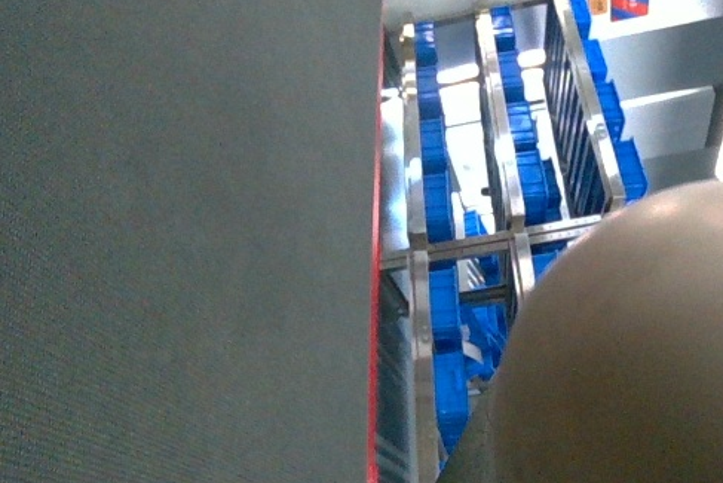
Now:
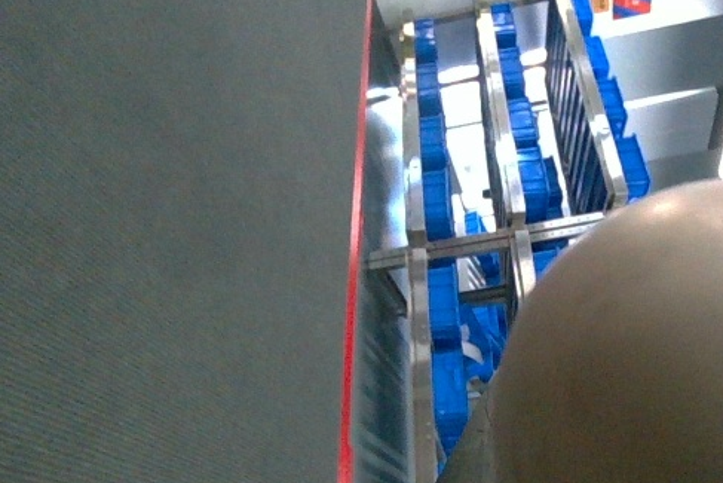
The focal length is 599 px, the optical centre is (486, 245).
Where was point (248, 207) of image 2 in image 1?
[289, 256]
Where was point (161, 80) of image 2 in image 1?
[223, 160]
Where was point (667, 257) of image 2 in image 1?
on the gripper
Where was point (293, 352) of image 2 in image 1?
[326, 380]
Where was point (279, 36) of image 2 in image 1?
[308, 92]
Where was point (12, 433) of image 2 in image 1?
[143, 467]
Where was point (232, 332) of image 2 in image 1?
[281, 368]
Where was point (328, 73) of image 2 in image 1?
[347, 115]
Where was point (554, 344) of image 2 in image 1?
on the gripper
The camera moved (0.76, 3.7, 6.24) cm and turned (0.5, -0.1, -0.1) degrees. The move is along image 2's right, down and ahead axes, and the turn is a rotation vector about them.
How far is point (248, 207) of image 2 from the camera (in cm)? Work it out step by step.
Same point in image 1: (289, 256)
Lens distortion: small
Without the rotation = (289, 256) rotated by (-0.5, 0.1, 0.1) degrees = (290, 261)
Disparity in y = 261 − 207 = 54 px
Pixels from centre = 261 − 245 = 16 px
Depth = (focal length × move down − pixels from centre × move ahead) ÷ disparity = (599 × 3.7 − 16 × 6.24) ÷ 54 = (2216.3 − 99.84) ÷ 54 = 2116.46 ÷ 54 = 39.2 cm
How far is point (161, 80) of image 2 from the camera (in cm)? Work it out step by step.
Same point in image 1: (223, 160)
Lens distortion: small
Without the rotation = (223, 160) rotated by (-0.5, 0.1, 0.1) degrees = (225, 165)
Disparity in y = 165 − 80 = 85 px
Pixels from centre = 165 − 245 = -80 px
Depth = (focal length × move down − pixels from centre × move ahead) ÷ disparity = (599 × 3.7 − (-80) × 6.24) ÷ 85 = (2216.3 − (-499.2)) ÷ 85 = 2715.5 ÷ 85 = 31.9 cm
